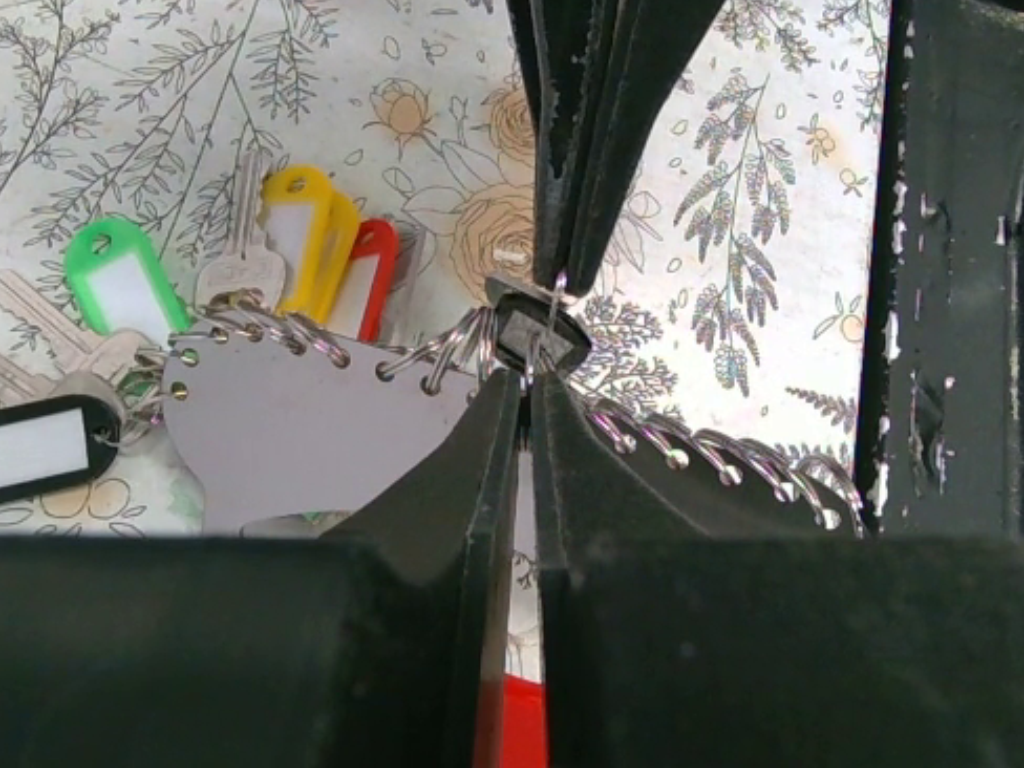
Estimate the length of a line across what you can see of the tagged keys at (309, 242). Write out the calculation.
Physical size ≈ 2.5 cm
Endpoints: (265, 231), (351, 253)
Size in the image = √((351 − 265)² + (253 − 231)²) = 89 px
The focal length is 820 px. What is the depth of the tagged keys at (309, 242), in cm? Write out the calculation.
Distance from the camera = focal length × physical size ÷ size in the image = 820 × 2.5 ÷ 89 = 23.0 cm
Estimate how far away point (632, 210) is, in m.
0.244
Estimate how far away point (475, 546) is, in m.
0.074
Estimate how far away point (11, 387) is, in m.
0.193
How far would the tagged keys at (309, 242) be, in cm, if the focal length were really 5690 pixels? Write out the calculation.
Distance from the camera = focal length × physical size ÷ size in the image = 5690 × 2.5 ÷ 89 = 159.8 cm
